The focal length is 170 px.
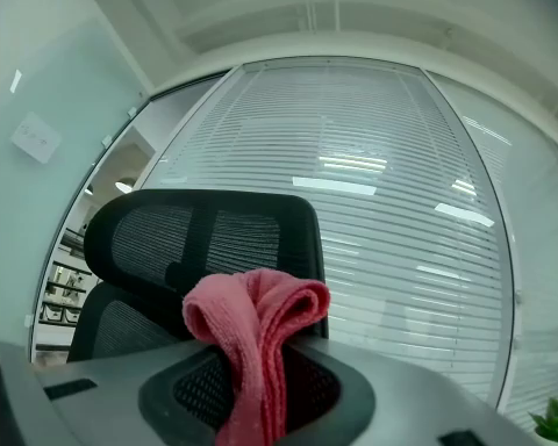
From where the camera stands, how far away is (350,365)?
0.05 m

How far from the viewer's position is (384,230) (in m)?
0.33

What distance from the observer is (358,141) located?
47.3cm

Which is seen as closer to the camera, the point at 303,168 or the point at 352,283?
the point at 352,283

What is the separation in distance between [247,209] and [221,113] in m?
0.72

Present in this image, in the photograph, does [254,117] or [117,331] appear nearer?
[117,331]

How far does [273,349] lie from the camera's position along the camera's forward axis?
0.223ft

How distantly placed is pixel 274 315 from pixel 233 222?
134 mm

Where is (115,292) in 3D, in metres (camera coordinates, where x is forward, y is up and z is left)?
(0.244, -0.129, 0.324)

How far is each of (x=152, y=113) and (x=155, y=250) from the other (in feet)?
6.03

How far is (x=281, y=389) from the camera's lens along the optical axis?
2.63 inches

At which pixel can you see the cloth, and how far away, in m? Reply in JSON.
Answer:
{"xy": [255, 360], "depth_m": 0.062}

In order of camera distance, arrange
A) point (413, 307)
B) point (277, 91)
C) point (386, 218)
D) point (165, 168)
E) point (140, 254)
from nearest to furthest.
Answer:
1. point (140, 254)
2. point (413, 307)
3. point (386, 218)
4. point (165, 168)
5. point (277, 91)

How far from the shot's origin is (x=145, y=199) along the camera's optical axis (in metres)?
0.22

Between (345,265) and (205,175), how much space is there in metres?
0.46

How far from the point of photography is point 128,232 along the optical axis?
19.6 centimetres

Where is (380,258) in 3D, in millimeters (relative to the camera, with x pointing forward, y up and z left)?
(309, -64, -196)

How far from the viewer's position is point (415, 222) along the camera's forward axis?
329 mm
